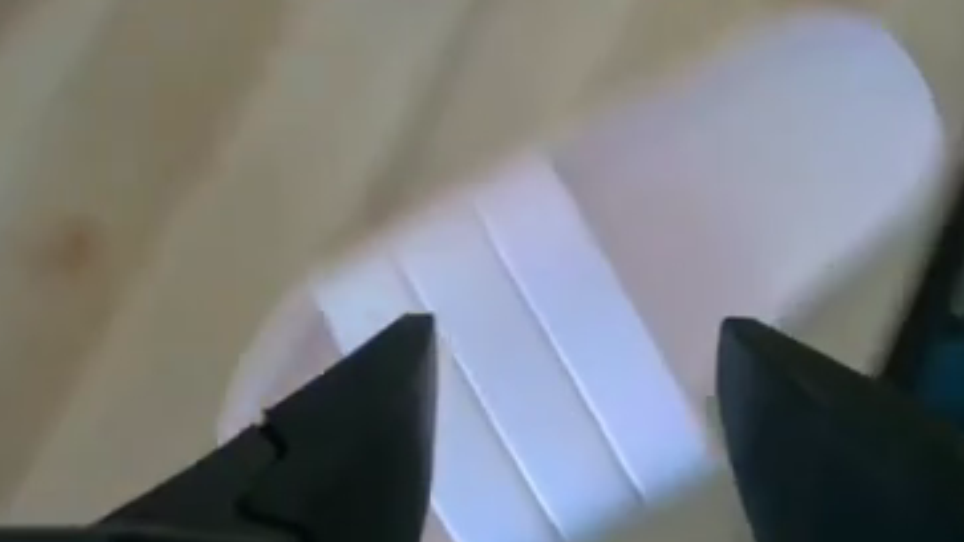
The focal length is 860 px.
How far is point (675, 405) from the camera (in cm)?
22.2
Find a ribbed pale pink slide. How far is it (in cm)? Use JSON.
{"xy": [697, 211], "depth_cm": 27.4}
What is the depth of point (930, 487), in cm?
6.4
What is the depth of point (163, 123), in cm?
25.2
